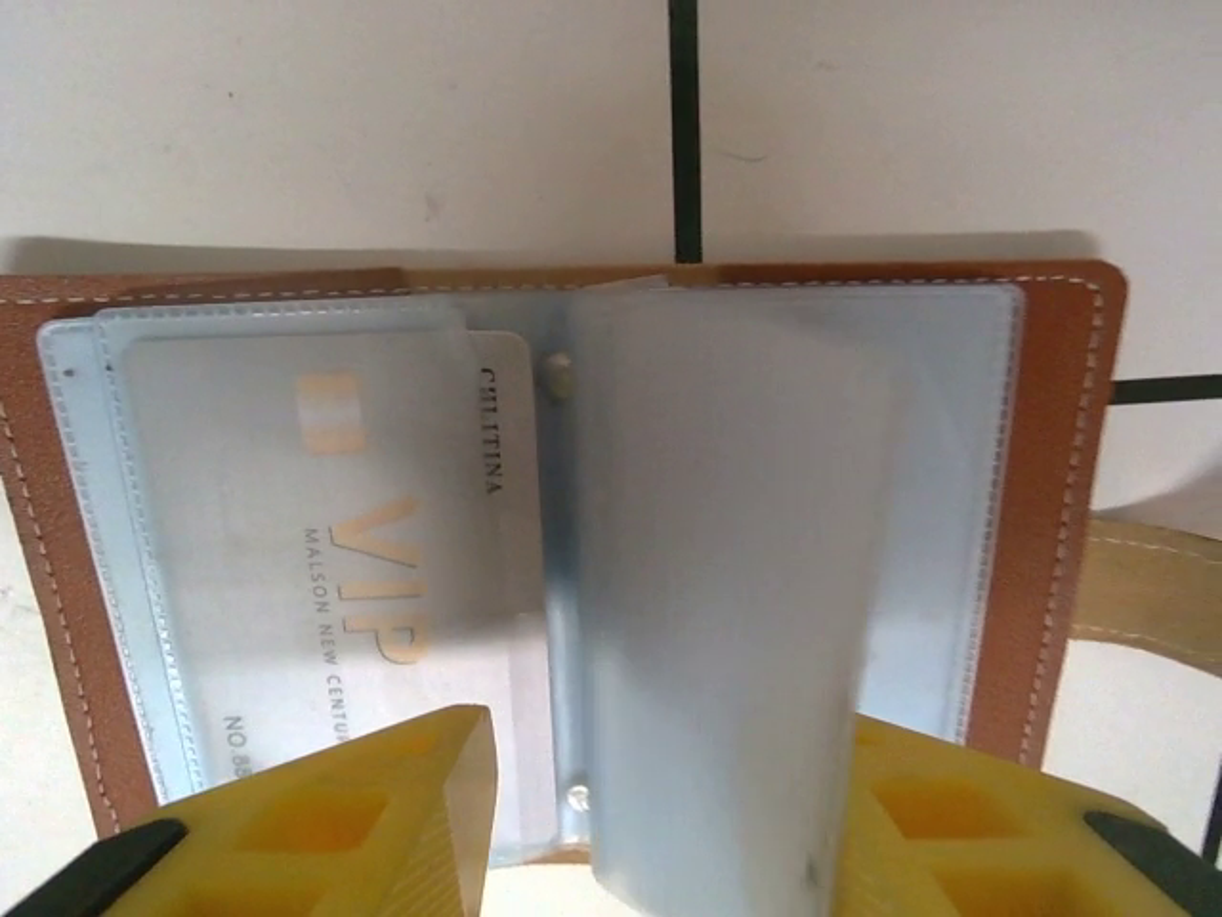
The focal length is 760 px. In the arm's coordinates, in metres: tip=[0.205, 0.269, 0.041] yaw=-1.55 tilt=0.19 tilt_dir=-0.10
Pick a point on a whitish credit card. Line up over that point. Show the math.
Whitish credit card: pixel (346, 533)
Spot straight below the gripper: (626, 738)
Offset right in the picture ~ -0.039 m
Offset up in the picture ~ 0.022 m
Picture right, in the arm's axes = (cos(yaw), sin(yaw)) = (cos(-1.55), sin(-1.55)) = (0.021, -1.000)
Picture up, in the arm's axes = (-sin(yaw), cos(yaw)) = (1.000, 0.021)
Move = offset right * picture right + offset up * picture up = -0.039 * (0.021, -1.000) + 0.022 * (1.000, 0.021) = (0.021, 0.039) m
Target = tip + move = (0.205, 0.269) + (0.021, 0.039) = (0.226, 0.308) m
Distance to move = sqrt(0.021**2 + 0.039**2) = 0.044 m
Lined up before the move (within 0.02 m)? 0.044 >= 0.02, so no
